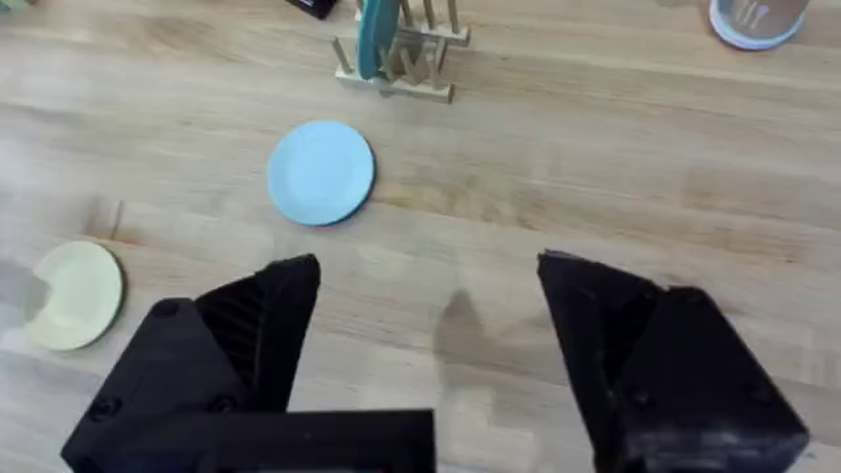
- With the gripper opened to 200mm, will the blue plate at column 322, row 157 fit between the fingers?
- Yes
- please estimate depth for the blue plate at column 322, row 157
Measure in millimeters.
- 507mm
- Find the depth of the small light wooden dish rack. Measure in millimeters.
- 521mm
